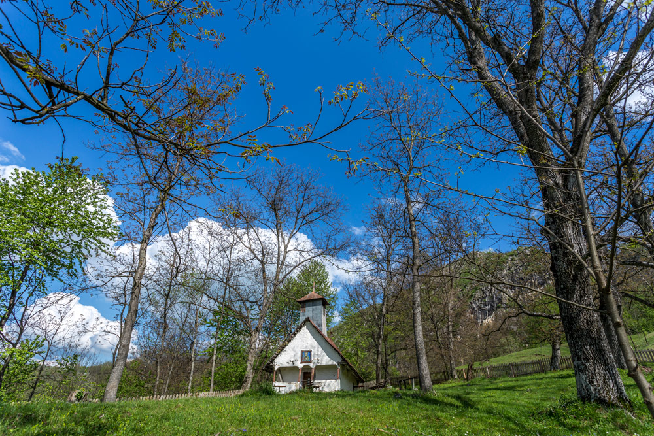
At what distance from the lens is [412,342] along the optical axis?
83.3ft

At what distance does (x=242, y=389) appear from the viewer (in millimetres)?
15945

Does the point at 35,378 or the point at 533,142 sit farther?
the point at 35,378

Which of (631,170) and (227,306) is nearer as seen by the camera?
(631,170)

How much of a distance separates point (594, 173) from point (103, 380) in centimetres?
4046

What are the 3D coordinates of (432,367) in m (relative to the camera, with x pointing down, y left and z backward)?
(19.19, -13.59, -37.59)

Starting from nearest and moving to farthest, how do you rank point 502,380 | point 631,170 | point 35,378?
point 631,170, point 35,378, point 502,380

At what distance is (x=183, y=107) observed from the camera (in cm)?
296

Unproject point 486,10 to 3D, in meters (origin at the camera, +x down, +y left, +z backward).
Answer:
(-3.54, -2.71, -4.96)

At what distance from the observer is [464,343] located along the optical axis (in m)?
23.5

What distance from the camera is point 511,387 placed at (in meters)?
13.9

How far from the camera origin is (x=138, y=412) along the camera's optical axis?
651 cm

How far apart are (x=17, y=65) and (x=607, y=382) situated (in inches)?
341

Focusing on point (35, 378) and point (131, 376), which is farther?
point (131, 376)

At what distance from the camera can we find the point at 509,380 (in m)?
18.5

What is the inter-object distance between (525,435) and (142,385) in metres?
33.3

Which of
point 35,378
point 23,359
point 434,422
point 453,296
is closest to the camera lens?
point 434,422

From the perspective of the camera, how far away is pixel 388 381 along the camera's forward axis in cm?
2383

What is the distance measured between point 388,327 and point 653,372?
1774cm

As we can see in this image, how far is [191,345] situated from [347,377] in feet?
48.7

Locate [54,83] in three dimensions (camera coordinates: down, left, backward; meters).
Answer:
(-1.04, 2.10, -2.25)

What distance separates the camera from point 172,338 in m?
28.8

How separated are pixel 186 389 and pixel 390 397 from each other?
24.8 m
